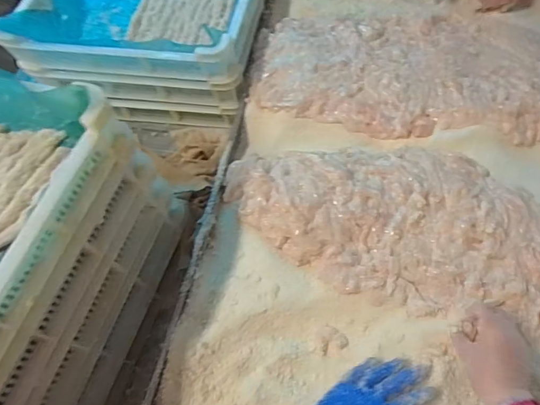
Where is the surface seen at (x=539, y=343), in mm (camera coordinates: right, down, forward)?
(362, 189, 473)

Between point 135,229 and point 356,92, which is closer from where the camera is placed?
point 135,229

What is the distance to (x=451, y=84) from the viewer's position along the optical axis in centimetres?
66.5

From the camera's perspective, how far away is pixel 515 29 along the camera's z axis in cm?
74.1

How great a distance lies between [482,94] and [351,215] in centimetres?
33.0

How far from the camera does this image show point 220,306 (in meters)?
0.553

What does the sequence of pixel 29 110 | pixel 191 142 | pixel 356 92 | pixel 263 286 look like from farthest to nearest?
pixel 191 142 > pixel 356 92 > pixel 263 286 > pixel 29 110

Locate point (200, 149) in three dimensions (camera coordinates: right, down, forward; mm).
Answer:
(-118, -92, 762)

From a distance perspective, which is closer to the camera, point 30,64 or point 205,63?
point 205,63

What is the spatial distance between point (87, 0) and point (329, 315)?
0.740 meters

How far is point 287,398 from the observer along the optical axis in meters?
0.494

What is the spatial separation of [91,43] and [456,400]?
0.796 meters

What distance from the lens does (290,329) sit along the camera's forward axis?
21.19 inches

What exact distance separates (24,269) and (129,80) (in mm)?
447

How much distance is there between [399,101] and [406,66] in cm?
7.8

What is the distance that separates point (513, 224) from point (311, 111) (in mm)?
371

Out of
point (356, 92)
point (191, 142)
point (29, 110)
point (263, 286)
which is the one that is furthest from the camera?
point (191, 142)

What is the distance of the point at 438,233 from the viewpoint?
0.534 meters

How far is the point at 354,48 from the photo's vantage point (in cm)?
73.6

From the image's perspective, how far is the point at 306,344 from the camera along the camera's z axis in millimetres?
524

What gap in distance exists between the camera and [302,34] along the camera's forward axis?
763mm

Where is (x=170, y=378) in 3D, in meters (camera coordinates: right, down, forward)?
(-0.123, 0.225, 0.516)

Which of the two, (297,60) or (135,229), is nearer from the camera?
(135,229)
